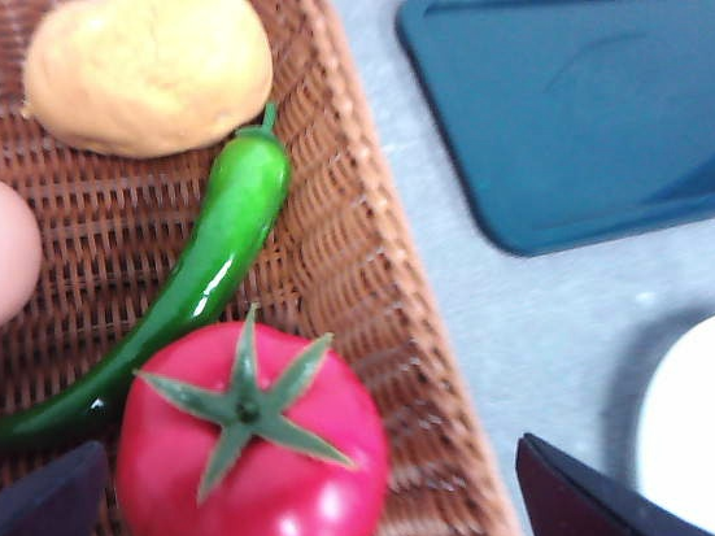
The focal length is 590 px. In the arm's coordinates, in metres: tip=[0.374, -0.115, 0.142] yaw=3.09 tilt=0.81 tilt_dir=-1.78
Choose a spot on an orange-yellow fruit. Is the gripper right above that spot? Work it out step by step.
Orange-yellow fruit: pixel (149, 72)
Where the gripper would land: (298, 478)
Offset right in the picture ≈ -0.052 m
Offset up in the picture ≈ 0.136 m
Picture right, in the arm's axes = (cos(yaw), sin(yaw)) = (cos(3.09), sin(3.09)) = (-0.999, 0.052)
Picture up, in the arm's axes = (-sin(yaw), cos(yaw)) = (-0.052, -0.999)
Move = offset right × picture right + offset up × picture up = -0.052 × (-0.999, 0.052) + 0.136 × (-0.052, -0.999) = (0.045, -0.139) m
New position = tip + move = (0.374, -0.115) + (0.045, -0.139) = (0.419, -0.254) m
Length of the move = √(0.045² + (-0.139)²) = 0.146 m
Lined up (within 0.02 m)? 0.146 ≥ 0.02, so no
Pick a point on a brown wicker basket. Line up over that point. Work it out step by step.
Brown wicker basket: pixel (408, 313)
Where the gripper would land: (298, 478)
Offset right in the picture ≈ 0.038 m
Offset up in the picture ≈ 0.057 m
Picture right, in the arm's axes = (cos(yaw), sin(yaw)) = (cos(3.09), sin(3.09)) = (-0.999, 0.052)
Picture up, in the arm's axes = (-sin(yaw), cos(yaw)) = (-0.052, -0.999)
Move = offset right × picture right + offset up × picture up = 0.038 × (-0.999, 0.052) + 0.057 × (-0.052, -0.999) = (-0.041, -0.055) m
New position = tip + move = (0.374, -0.115) + (-0.041, -0.055) = (0.333, -0.170) m
Length of the move = √((-0.041)² + (-0.055)²) = 0.069 m
Lined up before the move (within 0.02 m)? 0.069 ≥ 0.02, so no
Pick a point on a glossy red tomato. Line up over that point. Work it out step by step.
Glossy red tomato: pixel (253, 460)
Where the gripper would land: (298, 478)
Offset right in the picture ≈ -0.012 m
Offset up in the picture ≈ 0.004 m
Picture right, in the arm's axes = (cos(yaw), sin(yaw)) = (cos(3.09), sin(3.09)) = (-0.999, 0.052)
Picture up, in the arm's axes = (-sin(yaw), cos(yaw)) = (-0.052, -0.999)
Move = offset right × picture right + offset up × picture up = -0.012 × (-0.999, 0.052) + 0.004 × (-0.052, -0.999) = (0.012, -0.005) m
New position = tip + move = (0.374, -0.115) + (0.012, -0.005) = (0.386, -0.120) m
Length of the move = √(0.012² + (-0.005)²) = 0.013 m
Lined up before the move (within 0.02 m)? 0.013 < 0.02, so yes
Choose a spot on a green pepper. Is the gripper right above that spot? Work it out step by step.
Green pepper: pixel (193, 278)
Where the gripper would land: (298, 478)
Offset right in the picture ≈ -0.034 m
Offset up in the picture ≈ 0.075 m
Picture right, in the arm's axes = (cos(yaw), sin(yaw)) = (cos(3.09), sin(3.09)) = (-0.999, 0.052)
Picture up, in the arm's axes = (-sin(yaw), cos(yaw)) = (-0.052, -0.999)
Move = offset right × picture right + offset up × picture up = -0.034 × (-0.999, 0.052) + 0.075 × (-0.052, -0.999) = (0.030, -0.077) m
New position = tip + move = (0.374, -0.115) + (0.030, -0.077) = (0.404, -0.192) m
Length of the move = √(0.030² + (-0.077)²) = 0.083 m
Lined up (within 0.02 m)? 0.083 ≥ 0.02, so no
